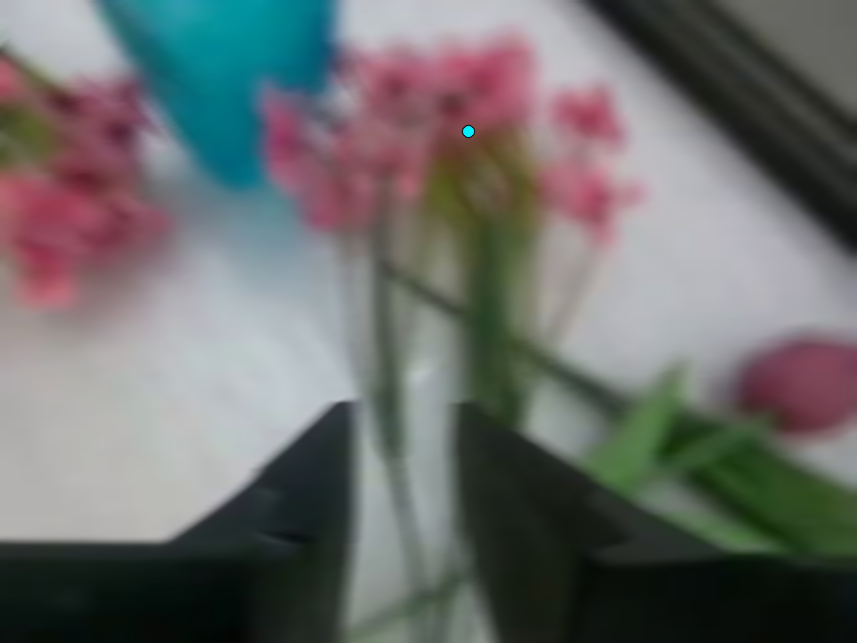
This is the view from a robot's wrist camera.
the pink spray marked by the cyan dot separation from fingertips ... 0.142 metres
